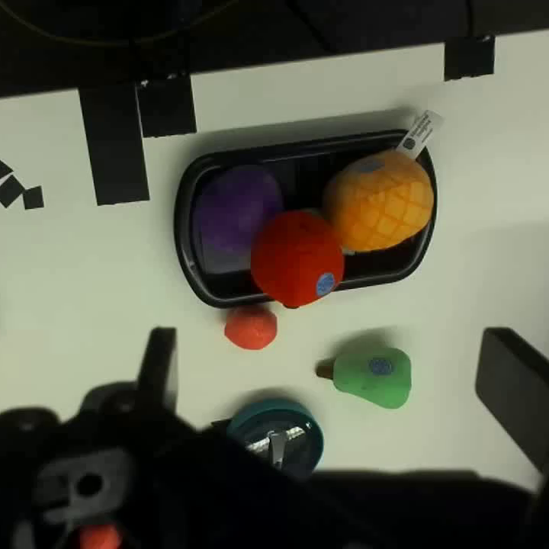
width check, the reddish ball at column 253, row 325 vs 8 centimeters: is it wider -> No
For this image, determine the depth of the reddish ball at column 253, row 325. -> Roughly 55.7 centimeters
